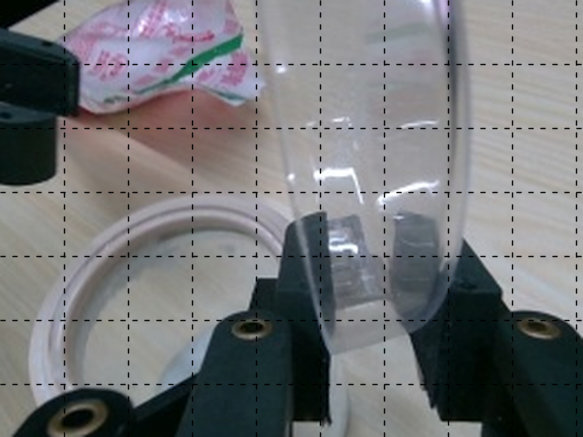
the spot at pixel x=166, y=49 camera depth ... 27.6 centimeters.
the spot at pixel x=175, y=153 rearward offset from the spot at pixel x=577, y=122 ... 4.5 centimeters.
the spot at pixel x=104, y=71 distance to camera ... 29.4 centimeters.
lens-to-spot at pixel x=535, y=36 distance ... 33.5 centimeters.
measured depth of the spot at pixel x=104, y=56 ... 30.1 centimeters.
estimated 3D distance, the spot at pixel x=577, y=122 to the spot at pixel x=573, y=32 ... 10.2 centimeters.
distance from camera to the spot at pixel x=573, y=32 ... 33.2 centimeters.
